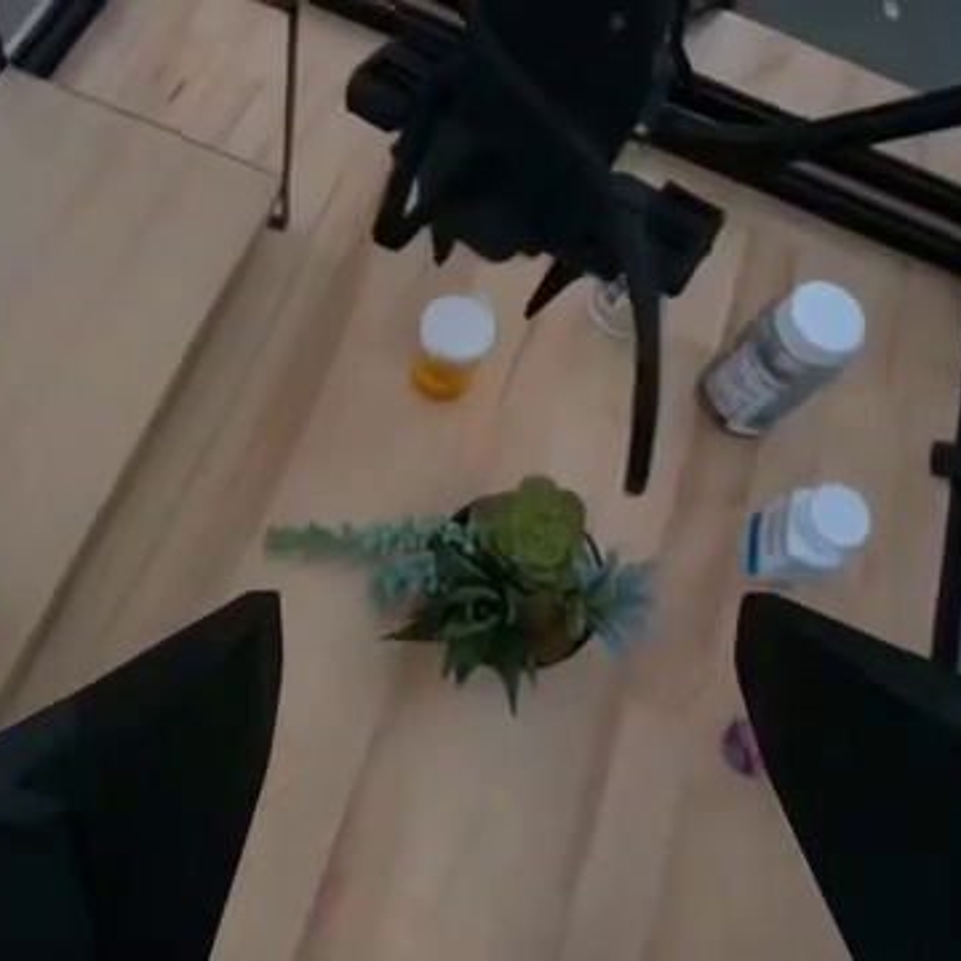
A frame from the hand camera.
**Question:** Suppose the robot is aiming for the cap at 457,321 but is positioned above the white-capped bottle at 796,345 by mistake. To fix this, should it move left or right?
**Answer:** Left.

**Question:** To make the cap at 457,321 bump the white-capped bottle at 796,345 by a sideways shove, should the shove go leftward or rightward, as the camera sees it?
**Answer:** Rightward.

